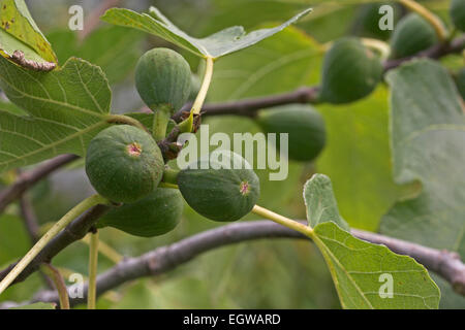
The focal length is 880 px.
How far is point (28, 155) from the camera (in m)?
0.428
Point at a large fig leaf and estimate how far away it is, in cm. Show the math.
Location: (190, 42)
Endpoints: (101, 18), (306, 13)
Span in the image = √((306 - 101)² + (18 - 13)²) = 205 px
Actual span ≈ 10.0 cm
Depth = focal length · actual span / span in the image = 880 · 10.0 / 205 = 42.9 cm
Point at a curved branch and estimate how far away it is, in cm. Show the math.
Location: (250, 233)
Endpoints: (33, 298), (455, 255)
Span in the image = √((455 - 33)² + (298 - 255)²) = 424 px
Actual span ≈ 24.0 cm
Depth = focal length · actual span / span in the image = 880 · 24.0 / 424 = 49.8 cm
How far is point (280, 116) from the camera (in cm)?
62.8
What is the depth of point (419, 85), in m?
0.591
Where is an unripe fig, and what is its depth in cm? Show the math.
Location: (147, 215)
Endpoints: (97, 227), (183, 204)
Span in the image = √((183 - 97)² + (227 - 204)²) = 89 px
Actual span ≈ 4.1 cm
Depth = focal length · actual span / span in the image = 880 · 4.1 / 89 = 40.5 cm
